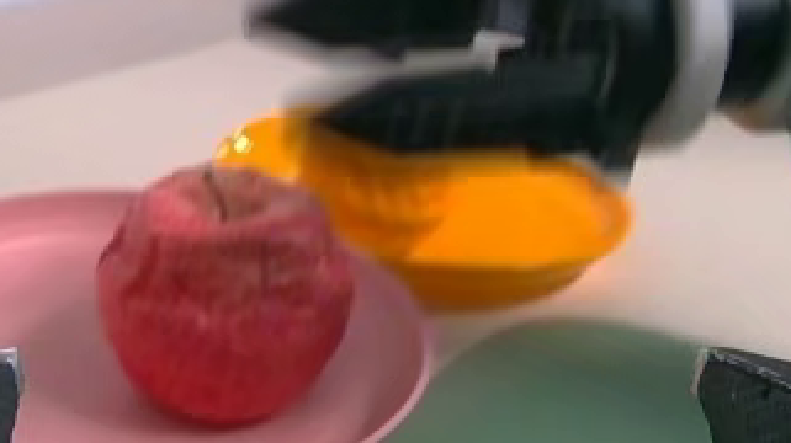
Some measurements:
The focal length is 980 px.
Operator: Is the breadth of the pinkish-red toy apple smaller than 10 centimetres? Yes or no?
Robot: Yes
